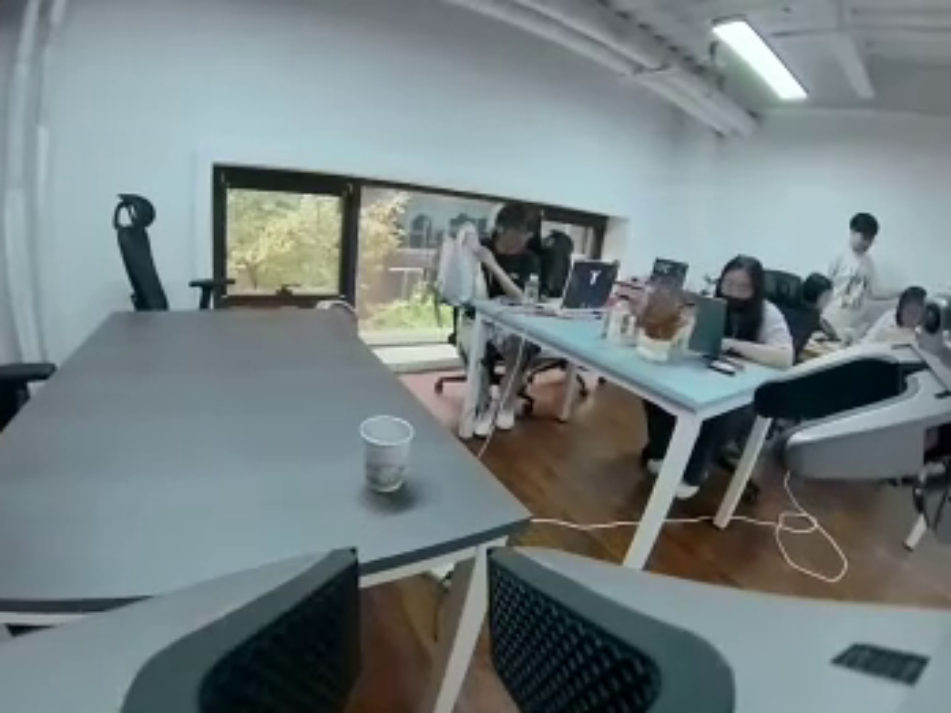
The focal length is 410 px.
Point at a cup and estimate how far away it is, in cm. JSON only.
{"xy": [392, 473], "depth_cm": 52.9}
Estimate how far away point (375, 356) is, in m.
1.06
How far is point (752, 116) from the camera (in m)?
3.03
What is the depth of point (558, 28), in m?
2.09
